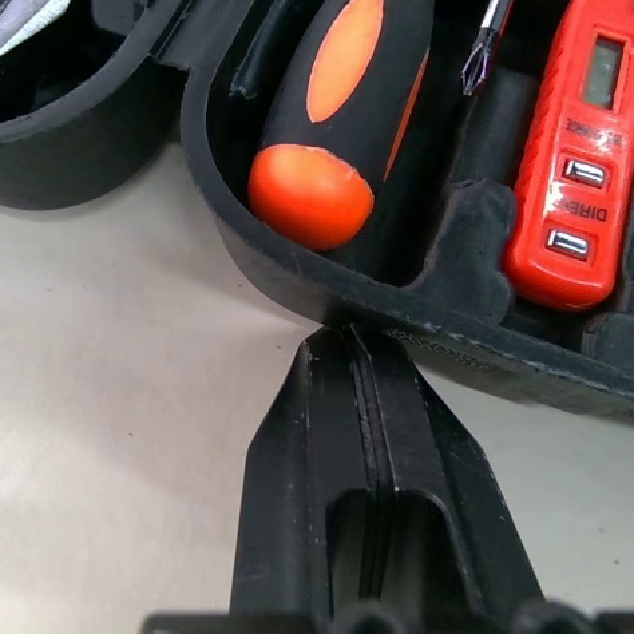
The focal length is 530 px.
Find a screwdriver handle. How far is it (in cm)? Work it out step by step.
Pixel: (348, 92)
Endpoints: (280, 88), (403, 132)
Size in the image = √((403 - 280)² + (132 - 88)²) = 131 px
True size ≈ 2.3 cm
Distance from the camera = focal length × true size / size in the image = 530 × 2.3 / 131 = 9.3 cm
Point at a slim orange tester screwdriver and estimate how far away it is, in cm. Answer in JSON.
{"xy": [574, 185], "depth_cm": 9.1}
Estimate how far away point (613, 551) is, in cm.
9.3
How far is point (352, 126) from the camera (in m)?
0.085
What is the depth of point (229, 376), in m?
0.100
